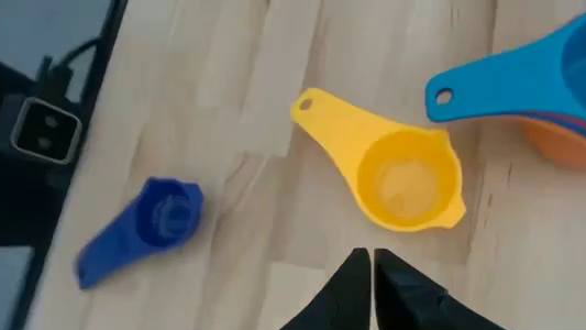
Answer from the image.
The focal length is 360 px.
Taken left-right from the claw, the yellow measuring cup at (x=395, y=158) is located 2.6cm to the right.
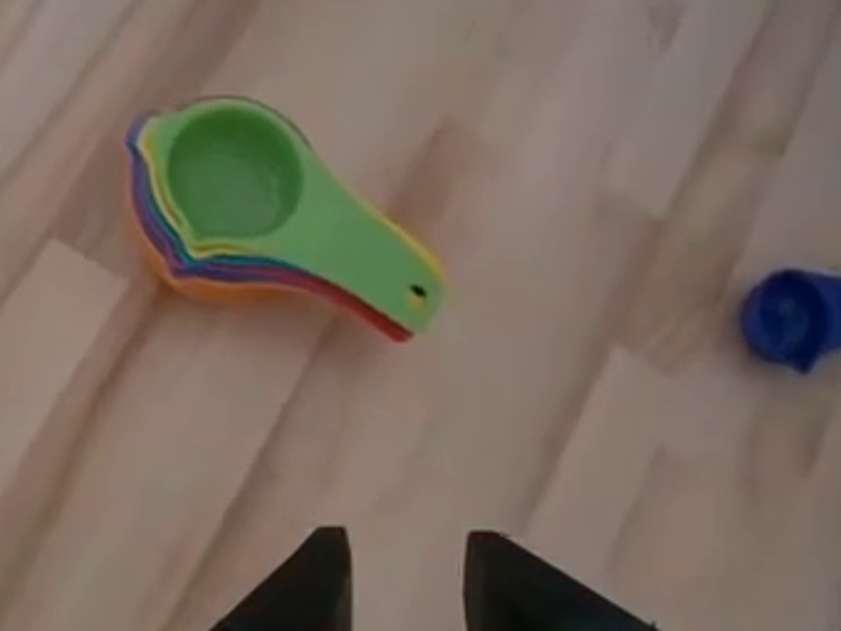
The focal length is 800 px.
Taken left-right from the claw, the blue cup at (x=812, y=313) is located 24.8cm to the right.
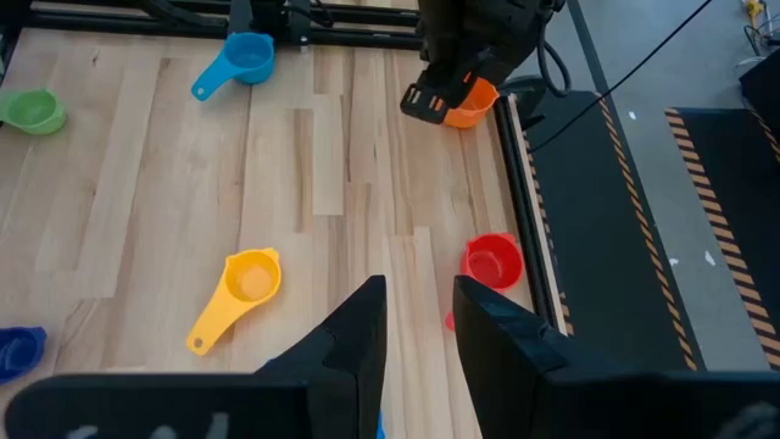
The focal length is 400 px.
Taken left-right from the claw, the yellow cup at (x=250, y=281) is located 17.8cm to the left.
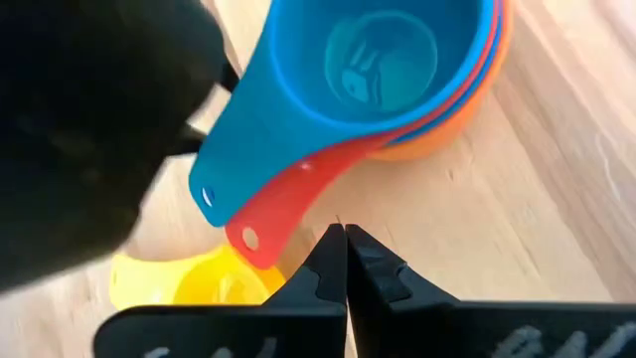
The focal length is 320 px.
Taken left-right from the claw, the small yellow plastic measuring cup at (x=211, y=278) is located 6.7cm to the left.
